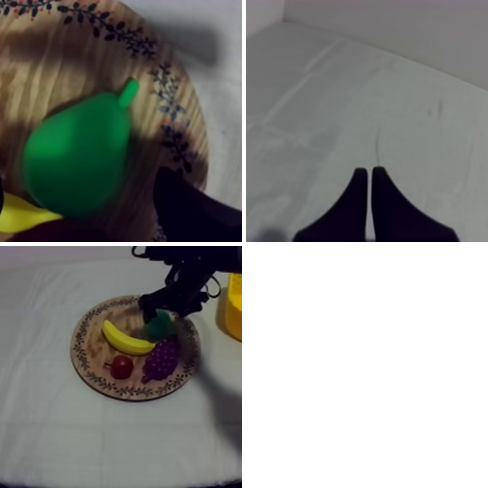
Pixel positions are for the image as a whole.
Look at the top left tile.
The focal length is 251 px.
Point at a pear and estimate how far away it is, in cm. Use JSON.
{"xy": [77, 155], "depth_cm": 13.4}
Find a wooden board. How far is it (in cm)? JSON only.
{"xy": [46, 58], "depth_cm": 18.1}
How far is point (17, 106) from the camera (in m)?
0.188
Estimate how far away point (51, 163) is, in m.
0.135
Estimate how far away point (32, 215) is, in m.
0.172
